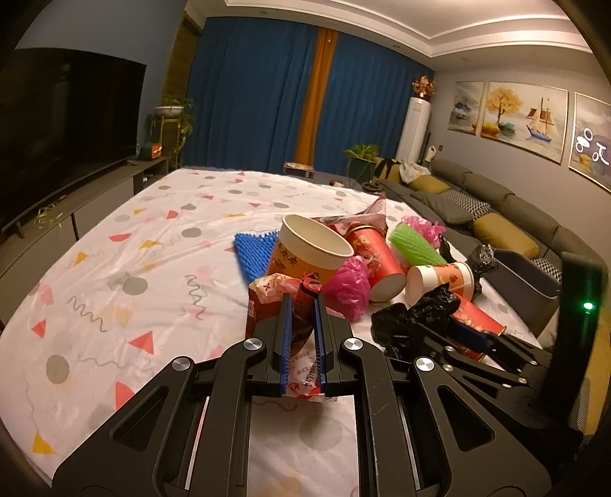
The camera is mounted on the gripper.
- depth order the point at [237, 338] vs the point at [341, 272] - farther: point at [341, 272]
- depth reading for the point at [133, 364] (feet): 0.5
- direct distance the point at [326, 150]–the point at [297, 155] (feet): 1.4
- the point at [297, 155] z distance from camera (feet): 10.2
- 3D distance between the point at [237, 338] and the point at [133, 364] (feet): 0.3
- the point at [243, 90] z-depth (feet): 8.5
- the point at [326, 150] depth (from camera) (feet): 10.3
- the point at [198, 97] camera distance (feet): 8.3
